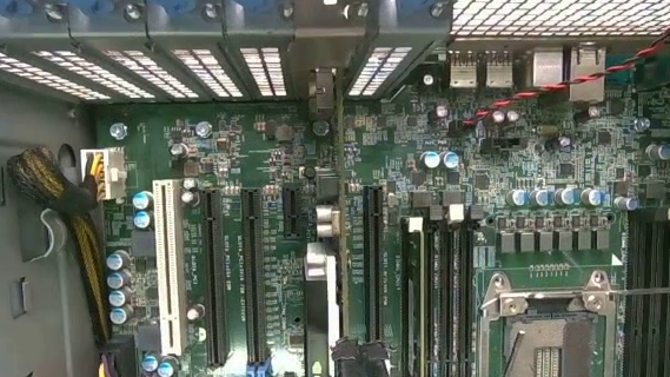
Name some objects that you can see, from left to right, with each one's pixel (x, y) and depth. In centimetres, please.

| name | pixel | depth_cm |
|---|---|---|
| silver cylindrical capacitor | [115, 280] | 22.7 |
| silver cylindrical capacitor | [117, 298] | 22.8 |
| silver cylindrical capacitor | [119, 259] | 22.7 |
| silver cylindrical capacitor | [141, 200] | 22.5 |
| white PCI slot | [167, 204] | 22.1 |
| black PCIe slot | [217, 341] | 23.8 |
| black PCIe slot | [251, 198] | 23.3 |
| black PCIe slot | [372, 196] | 23.5 |
| silver cylindrical capacitor | [516, 198] | 23.8 |
| silver cylindrical capacitor | [538, 197] | 23.7 |
| silver cylindrical capacitor | [565, 197] | 23.9 |
| silver cylindrical capacitor | [589, 197] | 23.8 |
| silver cylindrical capacitor | [625, 203] | 24.2 |

